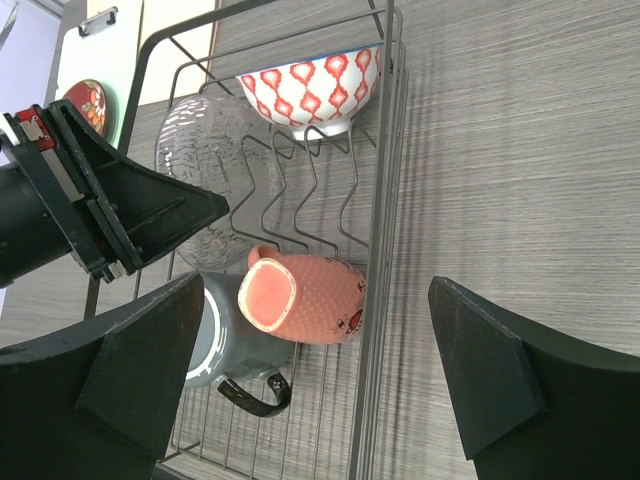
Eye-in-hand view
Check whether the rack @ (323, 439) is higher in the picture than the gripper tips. No.
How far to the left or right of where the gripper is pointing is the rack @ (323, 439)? 0.4 centimeters right.
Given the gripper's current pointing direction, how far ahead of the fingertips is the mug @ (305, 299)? 4.5 centimeters.
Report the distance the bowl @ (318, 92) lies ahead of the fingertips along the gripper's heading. 16.8 centimeters.
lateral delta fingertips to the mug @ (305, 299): 0.7 centimeters left.
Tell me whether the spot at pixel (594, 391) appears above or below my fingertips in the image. Below.
